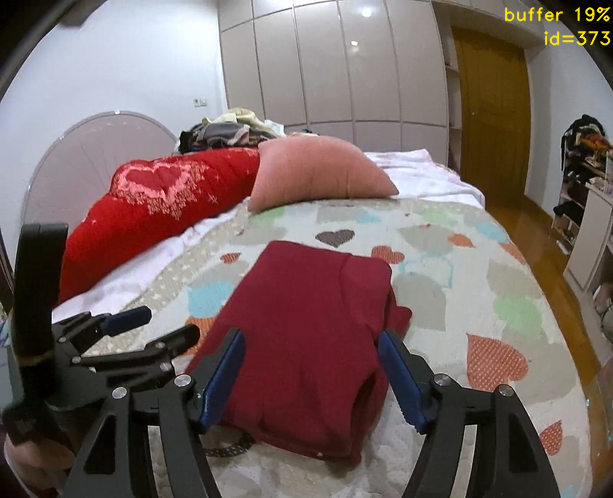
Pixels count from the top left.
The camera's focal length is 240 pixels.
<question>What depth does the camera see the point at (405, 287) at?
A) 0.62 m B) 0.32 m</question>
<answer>B) 0.32 m</answer>
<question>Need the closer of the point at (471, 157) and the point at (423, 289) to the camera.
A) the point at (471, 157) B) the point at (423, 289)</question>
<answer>B) the point at (423, 289)</answer>
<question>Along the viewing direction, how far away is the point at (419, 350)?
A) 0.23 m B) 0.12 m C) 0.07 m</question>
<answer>A) 0.23 m</answer>
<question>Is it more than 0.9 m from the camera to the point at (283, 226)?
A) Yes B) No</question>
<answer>B) No</answer>
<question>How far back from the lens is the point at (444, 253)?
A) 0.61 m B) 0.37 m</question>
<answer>B) 0.37 m</answer>
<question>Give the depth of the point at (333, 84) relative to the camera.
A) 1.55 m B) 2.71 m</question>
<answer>A) 1.55 m</answer>
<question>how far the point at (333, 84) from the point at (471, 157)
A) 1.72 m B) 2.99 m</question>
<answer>A) 1.72 m</answer>
